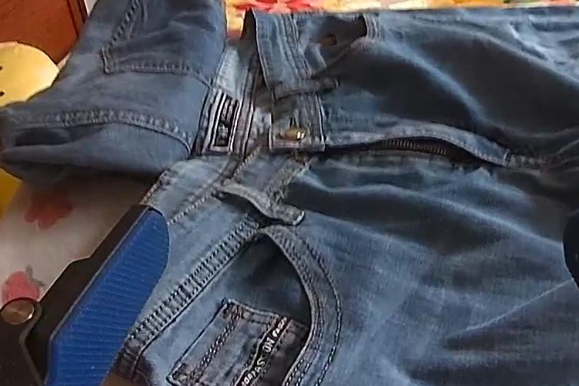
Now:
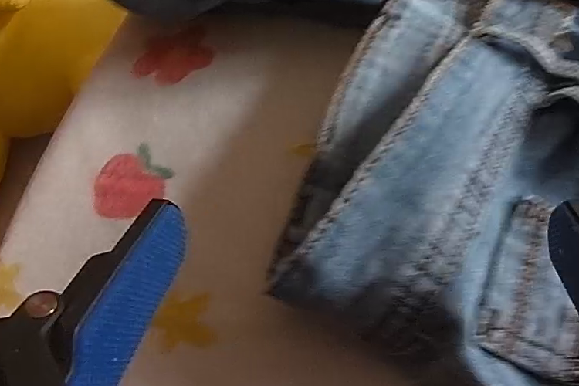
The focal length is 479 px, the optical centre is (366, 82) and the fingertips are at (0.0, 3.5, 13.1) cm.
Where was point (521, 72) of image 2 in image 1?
[241, 217]
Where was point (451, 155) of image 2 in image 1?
[166, 274]
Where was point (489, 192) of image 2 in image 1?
[194, 297]
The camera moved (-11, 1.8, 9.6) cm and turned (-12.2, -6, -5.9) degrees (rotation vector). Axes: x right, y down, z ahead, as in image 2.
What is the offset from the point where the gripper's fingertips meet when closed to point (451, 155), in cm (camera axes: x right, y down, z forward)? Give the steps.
Match in image 1: (166, 274)
Lens distortion: too large to triangulate
Depth by eye ≈ 14.5 cm
Right of the camera = (x - centre x) × depth / focal length = (451 - 366) × 14.5 / 479 = 2.6 cm
Down from the camera = (y - centre y) × depth / focal length = (155 - 82) × 14.5 / 479 = 2.2 cm
From the fingertips = (right, down, depth) - fingertips = (2.6, 2.2, 14.5) - (0.0, 3.5, 13.1) = (2.6, -1.3, 1.4) cm
If I closed now, would that point be between the fingertips? no
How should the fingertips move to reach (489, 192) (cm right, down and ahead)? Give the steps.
Match in image 1: (194, 297)
Lens distortion: too large to triangulate
Depth by eye ≈ 14.6 cm
Right of the camera ≈ 3.9 cm
Down from the camera ≈ 3.5 cm
From the fingertips = (right, down, depth) - fingertips = (3.9, 3.5, 14.6) - (0.0, 3.5, 13.1) = (3.9, 0.0, 1.5) cm
If I closed now, would that point be between the fingertips? maybe
